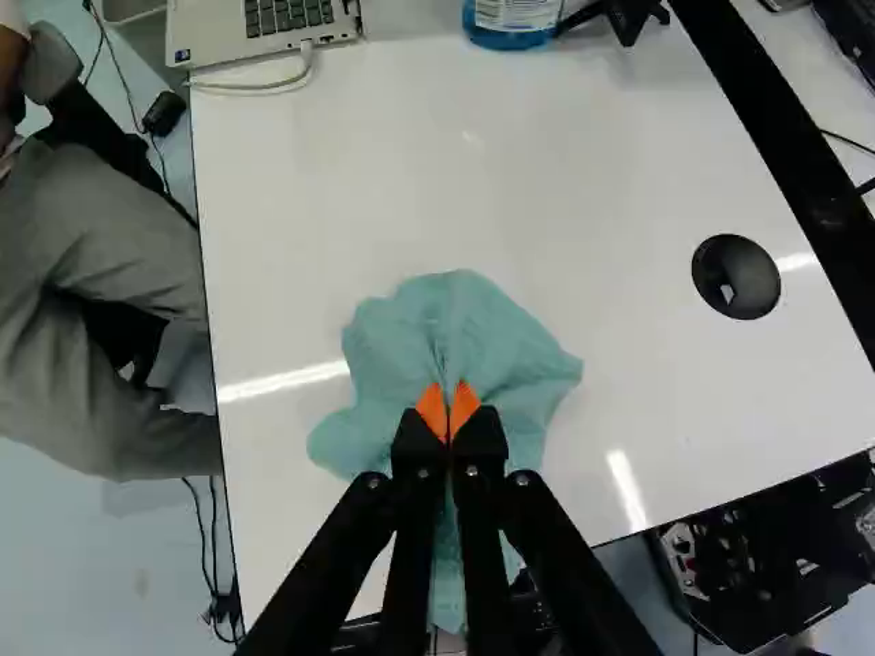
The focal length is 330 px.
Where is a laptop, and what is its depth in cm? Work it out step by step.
Position in the image: (211, 33)
Opposite edges: (167, 34), (358, 34)
Apparent span = 358 - 167 = 191 px
Real span ≈ 22.0 cm
Distance = focal length · real span / apparent span = 330 · 22.0 / 191 = 38.0 cm
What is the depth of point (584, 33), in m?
0.387
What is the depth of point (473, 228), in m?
0.324
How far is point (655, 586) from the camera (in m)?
0.914
